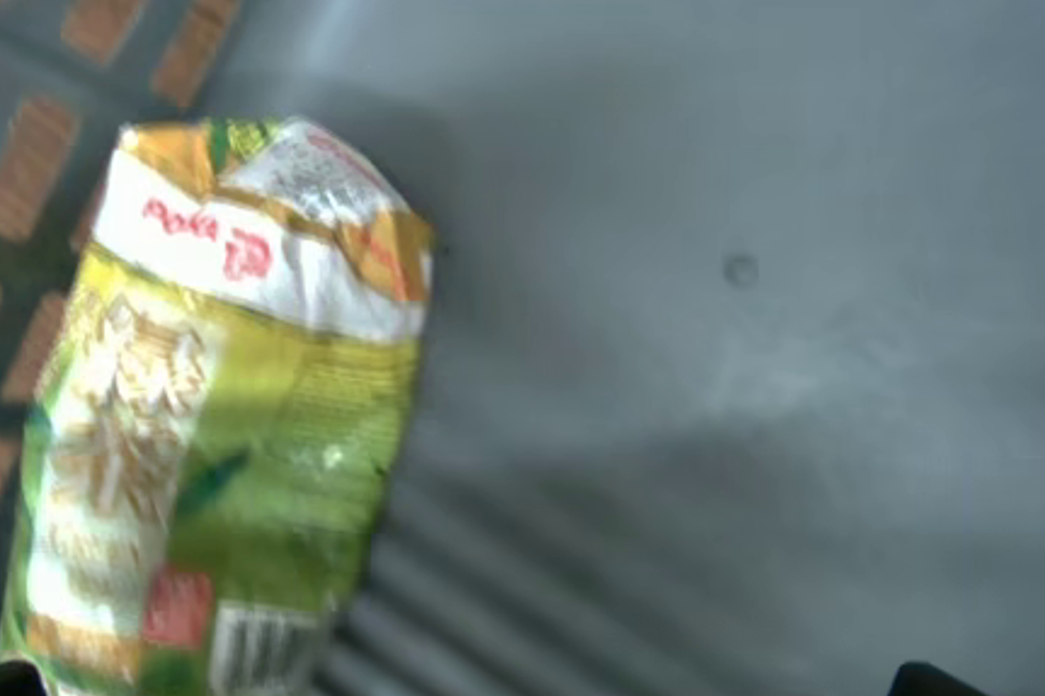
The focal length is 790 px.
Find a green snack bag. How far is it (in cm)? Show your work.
Pixel: (231, 369)
Edges: (35, 408), (377, 508)
Size in the image = sqrt((377 - 35)^2 + (508 - 408)^2) = 356 px
Actual size ≈ 7.2 cm
Distance from the camera = focal length * actual size / size in the image = 790 * 7.2 / 356 = 16.0 cm
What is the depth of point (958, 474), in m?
0.157
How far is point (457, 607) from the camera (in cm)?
18.3
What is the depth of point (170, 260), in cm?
14.8
